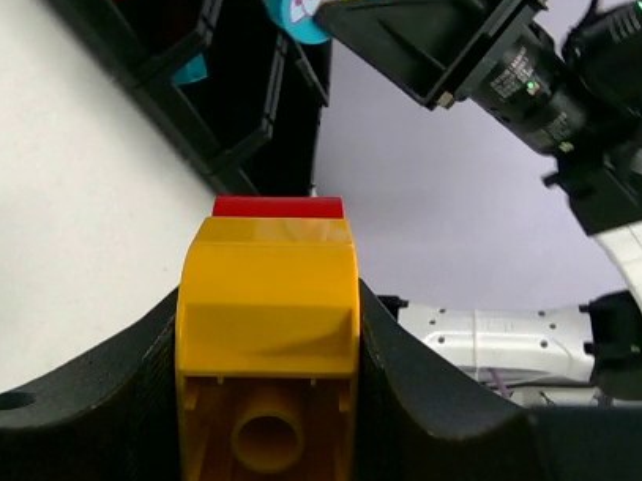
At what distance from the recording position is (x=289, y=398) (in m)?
0.11

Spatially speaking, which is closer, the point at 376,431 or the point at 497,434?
the point at 497,434

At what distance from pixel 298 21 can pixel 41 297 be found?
0.795 ft

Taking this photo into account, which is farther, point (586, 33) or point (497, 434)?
point (586, 33)

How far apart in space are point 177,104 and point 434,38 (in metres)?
0.24

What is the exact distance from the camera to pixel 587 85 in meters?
0.39

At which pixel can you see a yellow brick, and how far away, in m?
[267,303], 0.105 m

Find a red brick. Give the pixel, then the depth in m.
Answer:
[278,207], 0.143 m

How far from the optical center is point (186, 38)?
464mm

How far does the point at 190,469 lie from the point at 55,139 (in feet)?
1.21

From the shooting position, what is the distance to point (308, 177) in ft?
2.22

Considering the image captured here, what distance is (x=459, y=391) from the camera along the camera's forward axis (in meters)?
0.08

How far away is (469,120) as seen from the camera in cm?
84.3

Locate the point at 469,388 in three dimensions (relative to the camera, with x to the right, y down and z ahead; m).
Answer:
(0.020, 0.020, 0.085)

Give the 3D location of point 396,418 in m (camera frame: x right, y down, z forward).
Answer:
(0.009, 0.021, 0.074)

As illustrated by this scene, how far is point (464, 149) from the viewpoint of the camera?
0.86 meters

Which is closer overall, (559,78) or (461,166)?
(559,78)

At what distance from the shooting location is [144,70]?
0.46 metres

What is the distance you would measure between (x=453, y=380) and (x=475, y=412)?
0.046 ft
